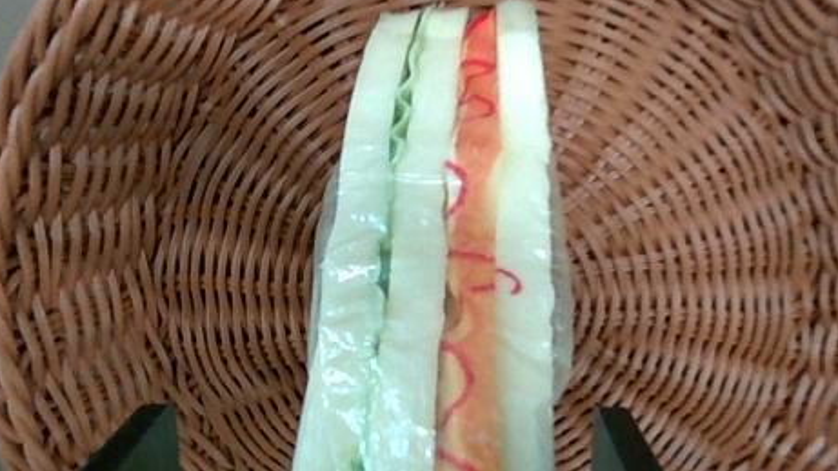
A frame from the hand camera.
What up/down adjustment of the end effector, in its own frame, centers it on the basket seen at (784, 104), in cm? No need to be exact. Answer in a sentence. In gripper coordinates, the vertical delta from the gripper's pointing axis to the basket seen at (784, 104) is 7 cm up.
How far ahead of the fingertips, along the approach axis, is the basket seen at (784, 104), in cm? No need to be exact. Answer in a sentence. The approach depth from the fingertips to the basket seen at (784, 104) is about 7 cm.
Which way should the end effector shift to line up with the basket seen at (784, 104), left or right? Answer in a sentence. From the hand's current position, the basket seen at (784, 104) is to the right.
